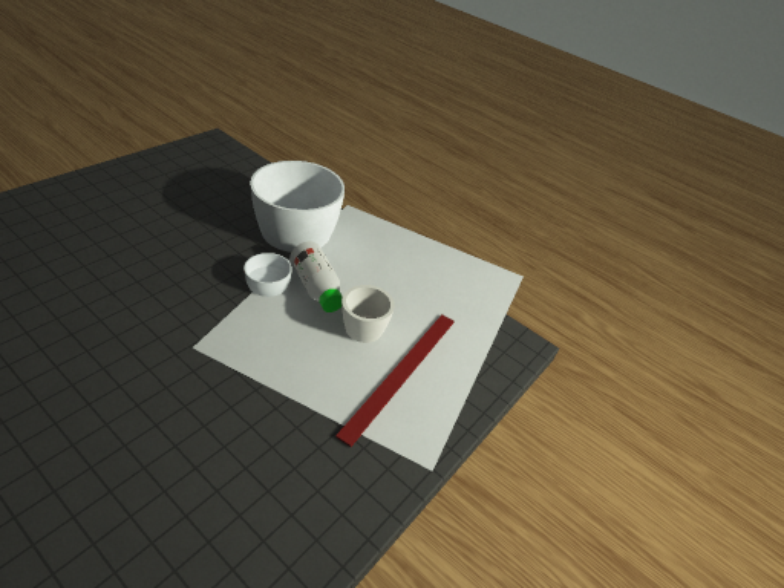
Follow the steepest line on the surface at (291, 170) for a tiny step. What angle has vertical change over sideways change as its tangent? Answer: 85°.
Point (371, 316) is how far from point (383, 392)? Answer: 12.2 cm.
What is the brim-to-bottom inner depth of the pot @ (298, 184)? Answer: 7.5 cm.
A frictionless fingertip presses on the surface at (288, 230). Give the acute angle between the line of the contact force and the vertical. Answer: 81°.
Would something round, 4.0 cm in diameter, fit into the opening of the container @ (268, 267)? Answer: Yep.
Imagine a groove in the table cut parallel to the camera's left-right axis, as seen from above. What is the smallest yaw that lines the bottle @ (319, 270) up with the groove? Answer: 63°.
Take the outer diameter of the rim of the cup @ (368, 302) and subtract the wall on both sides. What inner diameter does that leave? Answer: 5.5 cm.
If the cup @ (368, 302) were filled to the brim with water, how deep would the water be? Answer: 4.2 cm.
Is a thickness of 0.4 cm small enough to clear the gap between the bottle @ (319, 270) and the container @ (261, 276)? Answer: Yep.
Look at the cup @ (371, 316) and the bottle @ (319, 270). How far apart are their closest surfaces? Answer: 0.8 cm.
